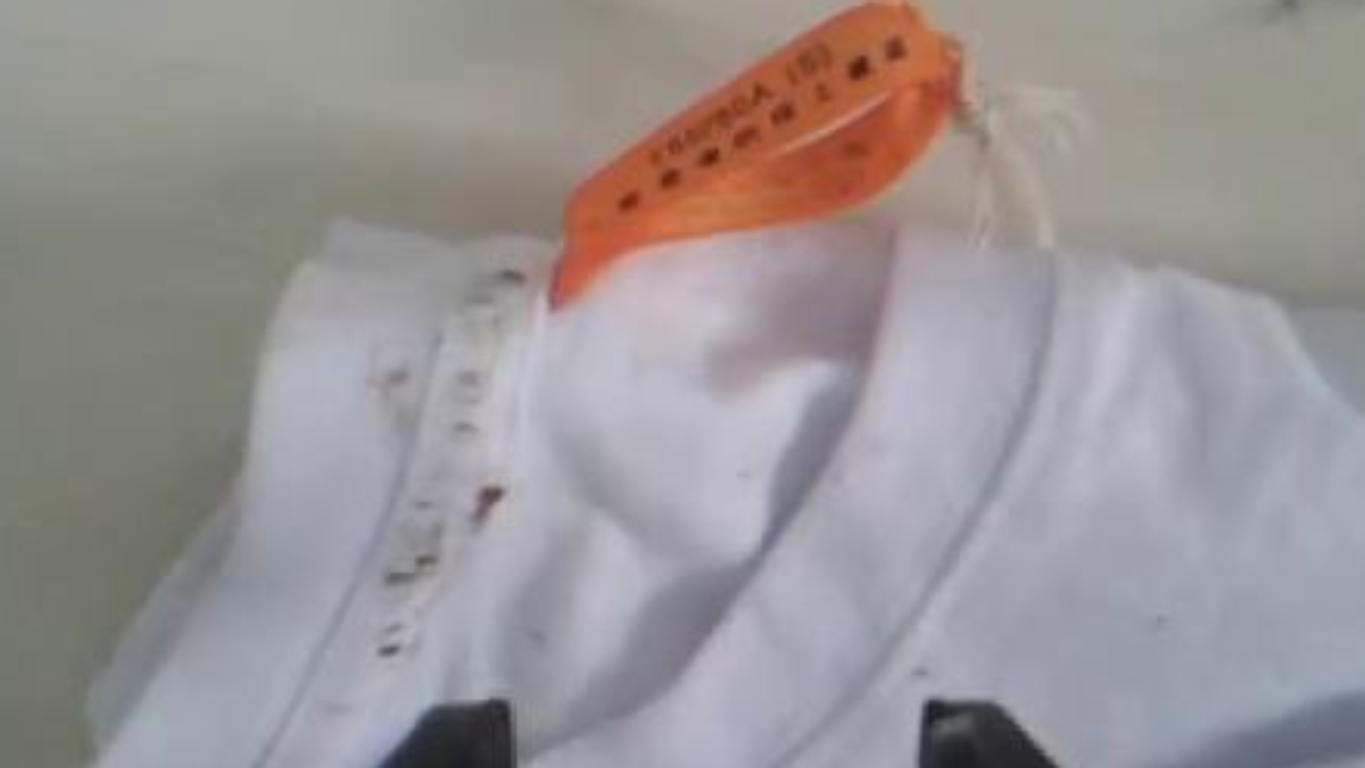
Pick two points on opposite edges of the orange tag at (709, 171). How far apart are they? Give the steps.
Real span ≈ 4.4 cm
Edge pixels: (565, 236), (964, 59)
Apparent span = sqrt((964 - 565)^2 + (236 - 59)^2) = 436 px
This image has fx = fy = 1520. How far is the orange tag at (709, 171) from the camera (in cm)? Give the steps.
Distance from the camera = focal length * real span / apparent span = 1520 * 4.4 / 436 = 15.3 cm
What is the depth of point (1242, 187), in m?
0.195
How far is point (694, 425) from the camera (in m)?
0.152
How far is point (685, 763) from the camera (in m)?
0.158
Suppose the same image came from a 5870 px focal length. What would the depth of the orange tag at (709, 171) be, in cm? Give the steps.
Distance from the camera = focal length * real span / apparent span = 5870 * 4.4 / 436 = 59.2 cm
